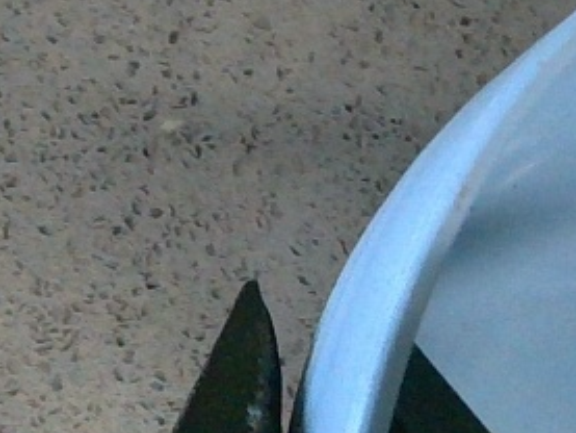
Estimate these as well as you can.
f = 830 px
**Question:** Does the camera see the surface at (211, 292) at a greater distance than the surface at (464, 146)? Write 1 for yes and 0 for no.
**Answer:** 1

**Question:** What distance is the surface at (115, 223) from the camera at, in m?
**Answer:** 0.178

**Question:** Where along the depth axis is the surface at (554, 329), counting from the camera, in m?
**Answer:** 0.136

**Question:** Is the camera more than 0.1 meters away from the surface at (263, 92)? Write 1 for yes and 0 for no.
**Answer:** 1

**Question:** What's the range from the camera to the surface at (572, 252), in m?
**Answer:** 0.134

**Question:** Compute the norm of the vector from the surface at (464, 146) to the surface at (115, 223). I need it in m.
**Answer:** 0.114

